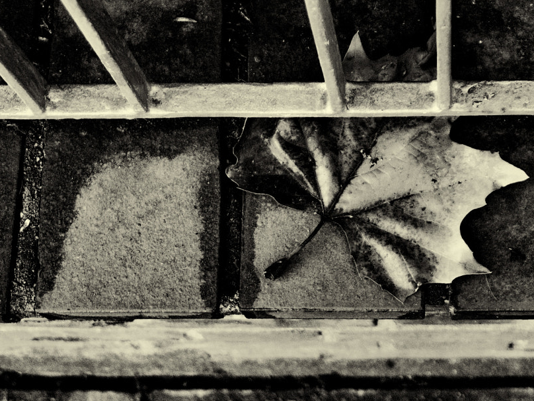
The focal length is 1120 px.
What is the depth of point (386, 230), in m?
0.530
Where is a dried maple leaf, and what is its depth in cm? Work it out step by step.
Position in the image: (377, 190)
Edges: (236, 149), (464, 215)
Span in the image = sqrt((464 - 236)**2 + (215 - 149)**2) = 237 px
Real span ~ 11.1 cm
Depth = focal length * real span / span in the image = 1120 * 11.1 / 237 = 52.5 cm
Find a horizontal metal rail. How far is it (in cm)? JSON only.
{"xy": [425, 100], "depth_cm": 49.8}
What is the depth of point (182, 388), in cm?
64.4
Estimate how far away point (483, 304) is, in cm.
53.6
